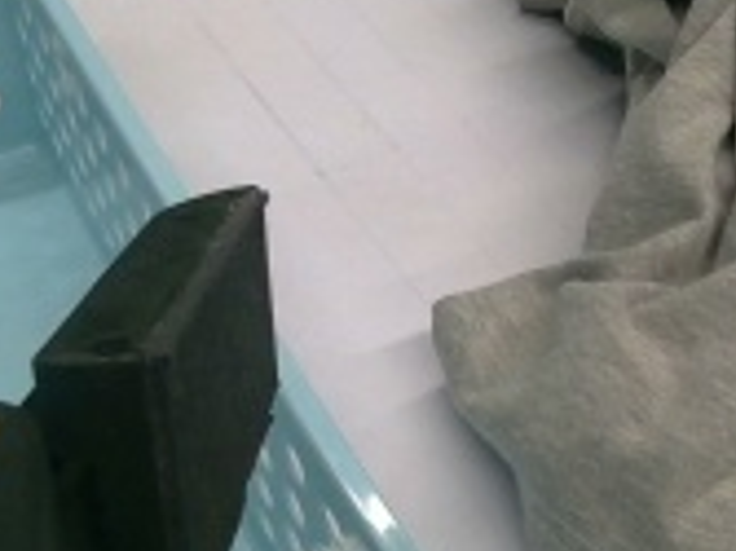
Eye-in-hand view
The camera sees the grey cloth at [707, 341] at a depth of 22.2 cm.
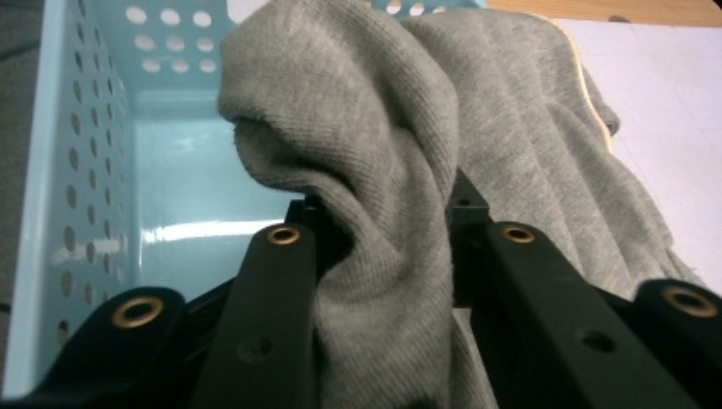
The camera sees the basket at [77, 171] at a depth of 13.3 cm.
